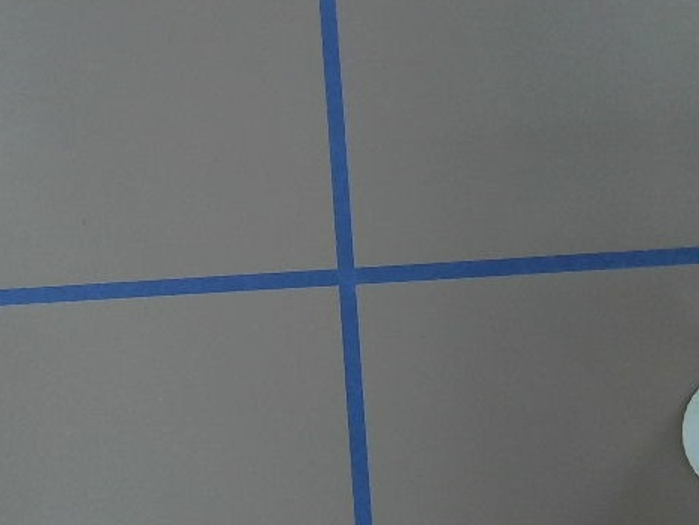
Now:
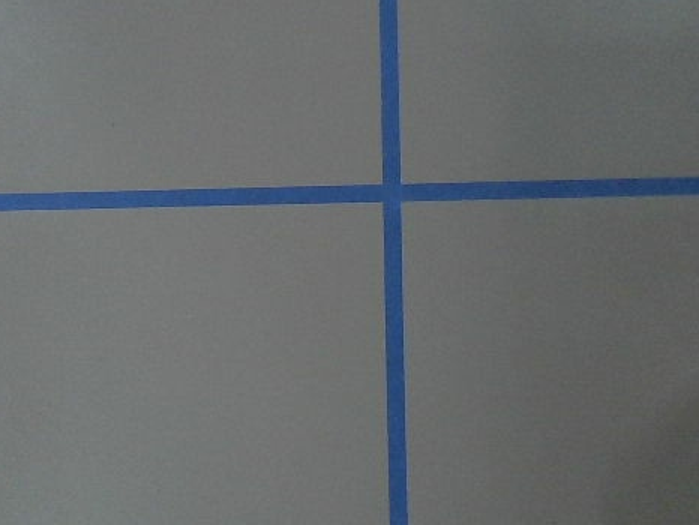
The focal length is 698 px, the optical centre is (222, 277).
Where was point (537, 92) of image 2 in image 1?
[476, 177]
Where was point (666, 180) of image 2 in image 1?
[601, 255]
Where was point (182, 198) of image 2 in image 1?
[150, 289]
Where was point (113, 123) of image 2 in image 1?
[83, 221]
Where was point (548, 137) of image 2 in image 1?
[488, 219]
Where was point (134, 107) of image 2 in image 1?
[102, 205]
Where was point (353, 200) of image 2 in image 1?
[310, 284]
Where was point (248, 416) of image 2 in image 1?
[220, 493]
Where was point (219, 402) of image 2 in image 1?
[193, 482]
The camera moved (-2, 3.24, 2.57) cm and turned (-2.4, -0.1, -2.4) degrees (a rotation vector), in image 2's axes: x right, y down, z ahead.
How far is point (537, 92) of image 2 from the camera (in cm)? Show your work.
In image 1: (476, 177)
Lens distortion: small
Corrected for the turn = (476, 177) rotated by (2.4, 0.1, 2.4) degrees = (484, 158)
Disparity in y = 158 - 92 = 66 px
Pixels from centre = 158 - 277 = -119 px
Depth = (focal length * move down - pixels from centre * move ahead) / disparity = (698 * 3.24 - (-119) * 2.57) / 66 = (2261.52 - (-305.83)) / 66 = 2567.35 / 66 = 38.9 cm
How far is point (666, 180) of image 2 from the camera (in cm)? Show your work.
In image 1: (601, 255)
Lens distortion: small
Corrected for the turn = (601, 255) rotated by (2.4, 0.1, 2.4) degrees = (604, 242)
Disparity in x = 604 - 666 = -62 px
Pixels from centre = 604 - 222 = 382 px
Depth = (focal length * move right - pixels from centre * move ahead) / disparity = (698 * (-2) - 382 * 2.57) / (-62) = (-1396 - 981.74) / (-62) = -2377.74 / (-62) = 38.4 cm
